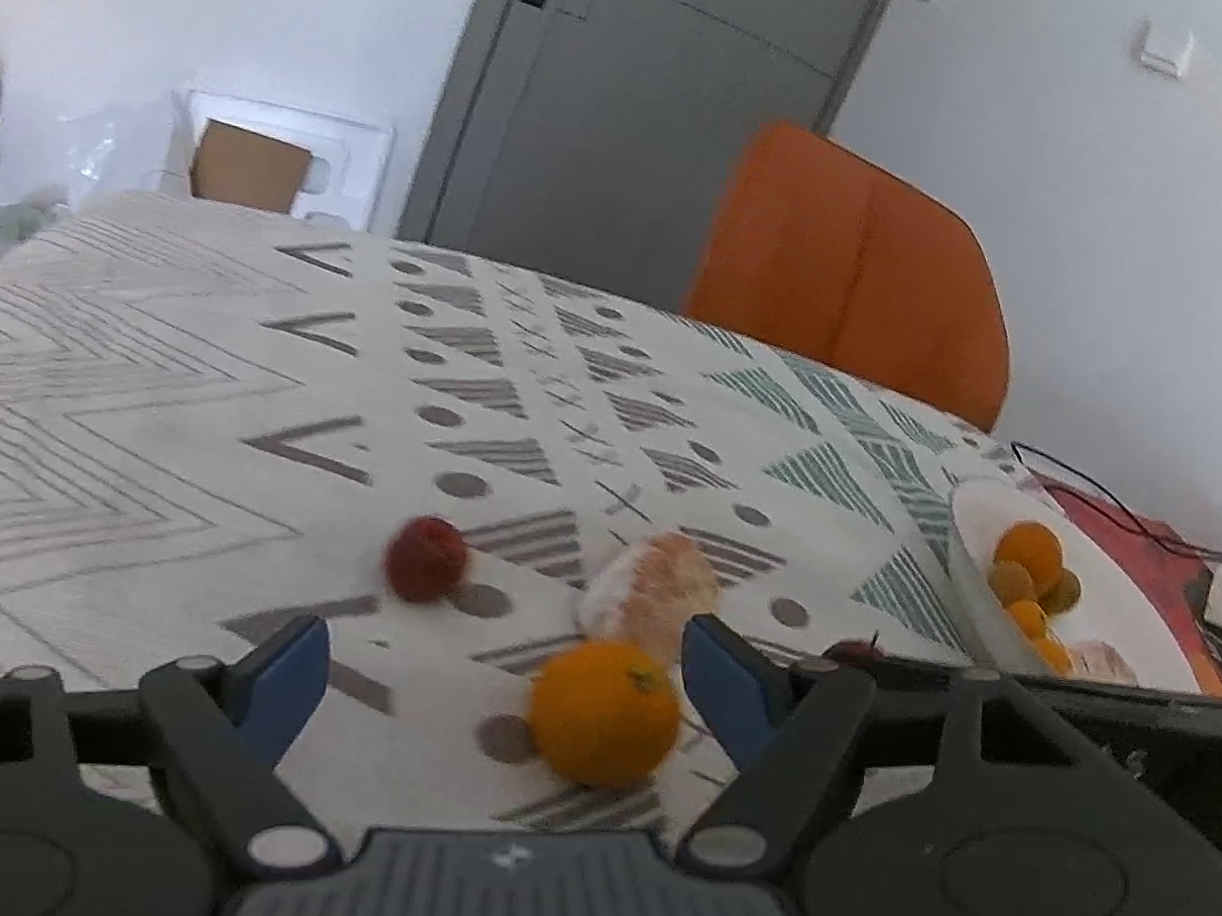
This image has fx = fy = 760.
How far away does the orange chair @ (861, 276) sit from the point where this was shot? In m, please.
It's roughly 0.784 m from the lens.
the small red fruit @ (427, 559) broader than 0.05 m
no
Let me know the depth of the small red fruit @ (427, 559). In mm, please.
The depth is 210 mm.
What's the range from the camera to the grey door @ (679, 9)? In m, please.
1.388 m from the camera.
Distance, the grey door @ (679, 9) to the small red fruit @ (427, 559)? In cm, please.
158.2 cm
